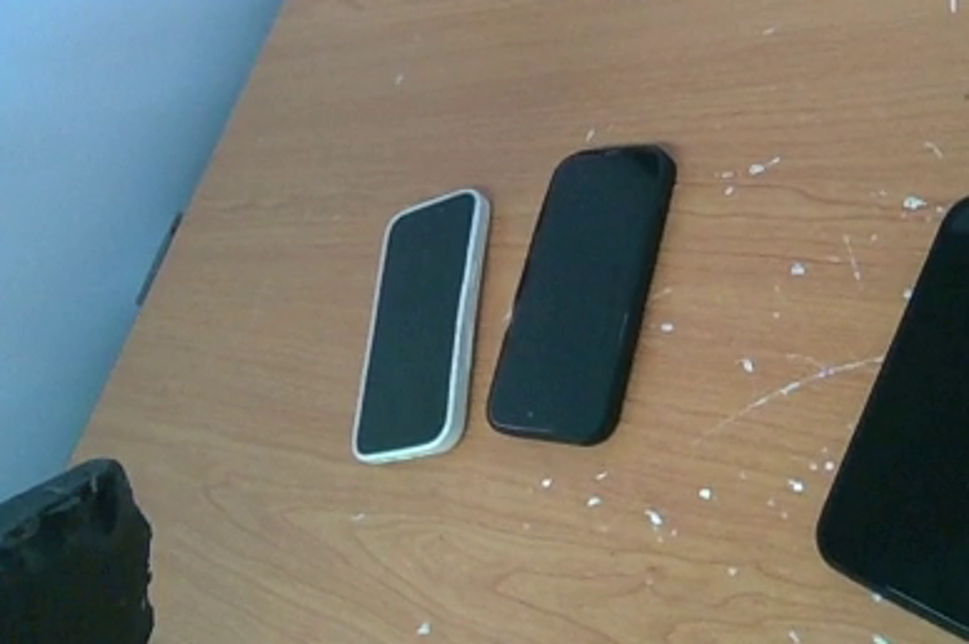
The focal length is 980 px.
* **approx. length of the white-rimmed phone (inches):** 5.9
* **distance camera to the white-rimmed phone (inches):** 21.6
